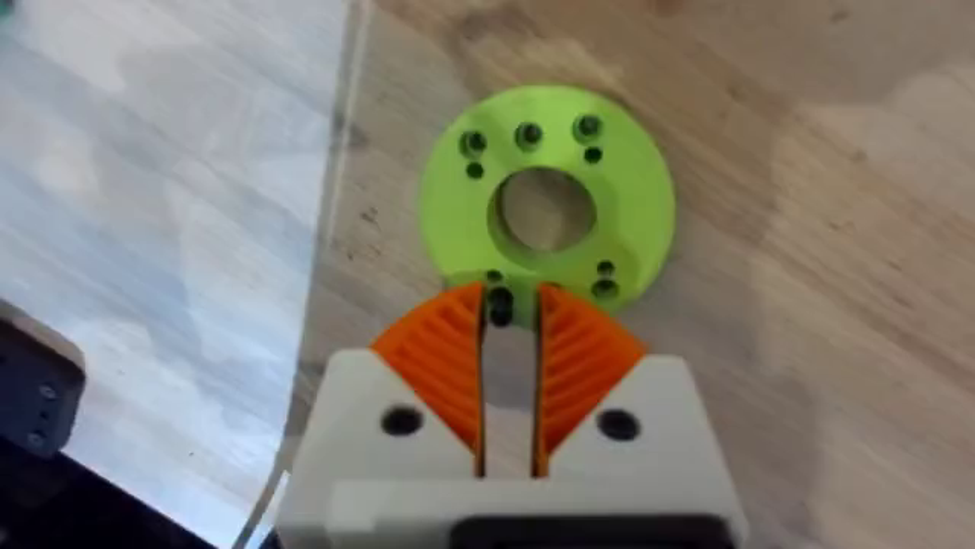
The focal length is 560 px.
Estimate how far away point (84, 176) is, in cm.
25.0
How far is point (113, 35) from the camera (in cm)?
22.3
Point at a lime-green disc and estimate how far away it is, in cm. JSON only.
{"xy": [543, 127], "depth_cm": 18.8}
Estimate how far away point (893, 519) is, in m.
0.227
